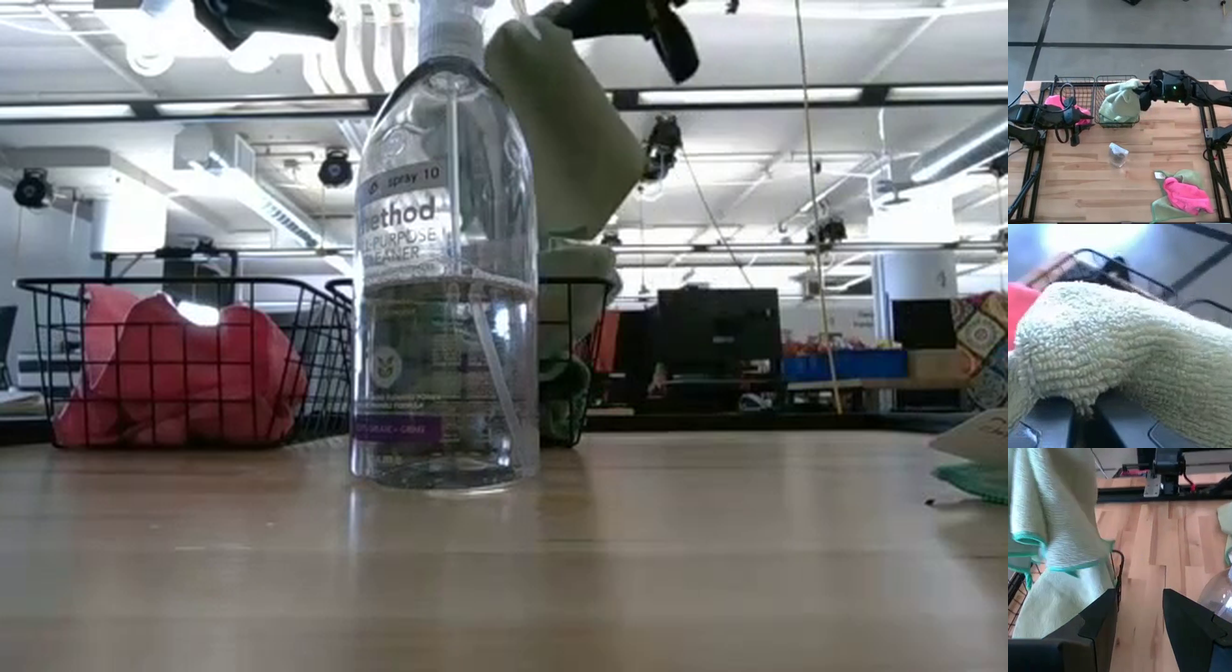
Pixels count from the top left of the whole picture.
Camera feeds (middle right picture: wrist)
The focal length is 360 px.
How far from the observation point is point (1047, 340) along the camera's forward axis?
97mm

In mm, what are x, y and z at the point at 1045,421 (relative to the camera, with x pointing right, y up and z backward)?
(-15, -18, -74)

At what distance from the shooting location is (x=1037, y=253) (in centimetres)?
251.2

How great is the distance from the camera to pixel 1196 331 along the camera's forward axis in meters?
0.118

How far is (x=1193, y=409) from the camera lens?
11.5cm

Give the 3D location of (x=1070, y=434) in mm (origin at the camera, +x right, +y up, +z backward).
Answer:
(-10, -20, -72)

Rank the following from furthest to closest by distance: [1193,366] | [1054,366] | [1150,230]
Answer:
1. [1150,230]
2. [1193,366]
3. [1054,366]

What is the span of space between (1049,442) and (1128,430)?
17 millimetres

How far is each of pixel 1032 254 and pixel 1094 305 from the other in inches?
100.48

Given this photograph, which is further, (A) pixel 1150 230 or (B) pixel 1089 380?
(A) pixel 1150 230

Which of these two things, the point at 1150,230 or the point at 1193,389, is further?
the point at 1150,230

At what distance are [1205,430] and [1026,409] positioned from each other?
56 millimetres

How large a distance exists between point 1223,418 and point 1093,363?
4.7 centimetres

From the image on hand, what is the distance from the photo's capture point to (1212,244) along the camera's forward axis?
202.7cm

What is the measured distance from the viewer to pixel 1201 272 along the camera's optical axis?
1.894m

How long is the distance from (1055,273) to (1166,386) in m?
0.708

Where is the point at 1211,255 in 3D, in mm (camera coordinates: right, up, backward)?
(451, 408, -1966)

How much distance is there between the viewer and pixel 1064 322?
10.3 centimetres

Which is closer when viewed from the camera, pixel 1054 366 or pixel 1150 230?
pixel 1054 366

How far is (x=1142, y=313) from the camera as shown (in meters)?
0.111

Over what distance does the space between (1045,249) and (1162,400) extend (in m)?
2.543

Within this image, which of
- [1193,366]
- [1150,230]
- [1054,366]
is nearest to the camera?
[1054,366]

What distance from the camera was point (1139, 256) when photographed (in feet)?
7.014
